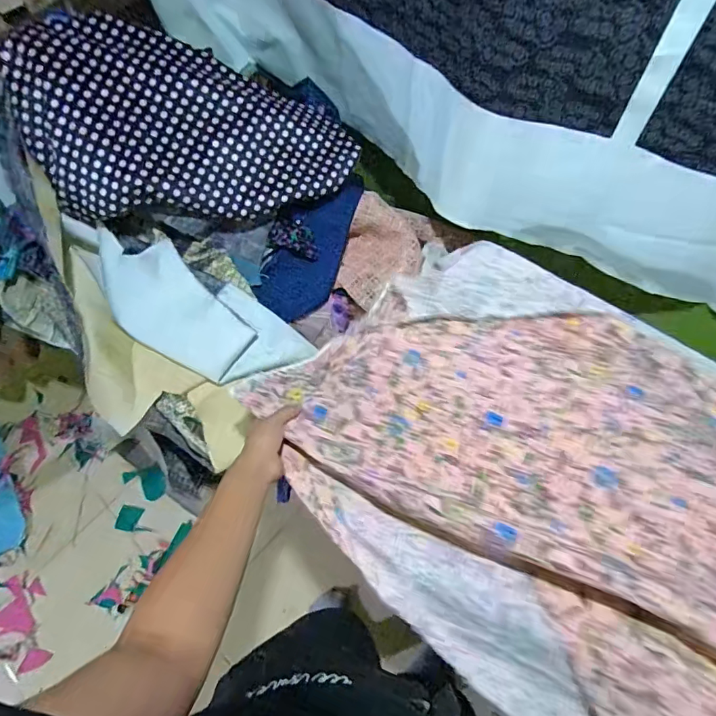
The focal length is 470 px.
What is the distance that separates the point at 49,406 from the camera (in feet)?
4.767

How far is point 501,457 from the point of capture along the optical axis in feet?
1.785

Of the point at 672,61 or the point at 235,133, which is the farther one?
the point at 235,133

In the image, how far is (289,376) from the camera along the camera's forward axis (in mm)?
663

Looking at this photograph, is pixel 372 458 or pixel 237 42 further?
pixel 237 42

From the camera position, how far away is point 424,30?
71.5 centimetres

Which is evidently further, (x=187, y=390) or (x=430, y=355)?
(x=187, y=390)

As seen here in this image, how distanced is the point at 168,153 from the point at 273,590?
3.506ft

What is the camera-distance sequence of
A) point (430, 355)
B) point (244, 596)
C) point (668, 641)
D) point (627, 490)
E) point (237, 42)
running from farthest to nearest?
point (244, 596)
point (237, 42)
point (430, 355)
point (627, 490)
point (668, 641)

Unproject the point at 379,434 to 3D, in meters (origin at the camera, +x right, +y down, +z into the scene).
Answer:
(0.027, 0.094, 0.579)

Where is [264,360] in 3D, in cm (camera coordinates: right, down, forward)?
(-15.6, 0.4, 77.7)

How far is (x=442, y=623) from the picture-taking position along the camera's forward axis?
1.639ft

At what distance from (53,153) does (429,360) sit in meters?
0.640

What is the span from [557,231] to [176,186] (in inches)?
24.77

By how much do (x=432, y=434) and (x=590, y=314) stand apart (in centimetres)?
29.9

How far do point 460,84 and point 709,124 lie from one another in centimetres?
32.4

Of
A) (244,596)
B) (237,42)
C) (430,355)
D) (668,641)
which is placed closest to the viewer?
(668,641)

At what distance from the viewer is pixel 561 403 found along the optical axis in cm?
57.2

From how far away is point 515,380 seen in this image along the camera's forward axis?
23.60 inches

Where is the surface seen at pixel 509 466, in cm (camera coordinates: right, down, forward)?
(17.0, 12.2, 52.8)

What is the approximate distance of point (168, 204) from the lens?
0.734 meters

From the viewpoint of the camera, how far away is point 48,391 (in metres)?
1.443

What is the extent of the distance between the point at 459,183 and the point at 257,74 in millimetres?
614
